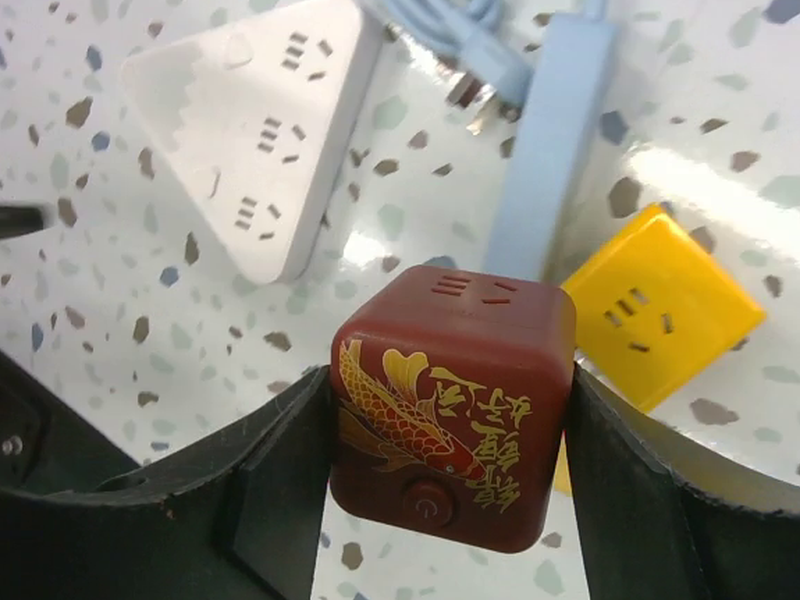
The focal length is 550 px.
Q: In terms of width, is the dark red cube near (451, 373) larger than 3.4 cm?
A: yes
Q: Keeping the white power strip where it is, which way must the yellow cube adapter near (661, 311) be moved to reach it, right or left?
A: left
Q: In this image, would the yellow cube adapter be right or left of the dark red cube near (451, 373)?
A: right
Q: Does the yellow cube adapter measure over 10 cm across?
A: no
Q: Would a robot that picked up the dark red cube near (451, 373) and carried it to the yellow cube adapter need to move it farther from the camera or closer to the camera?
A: farther
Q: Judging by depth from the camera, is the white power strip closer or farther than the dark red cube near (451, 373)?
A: farther
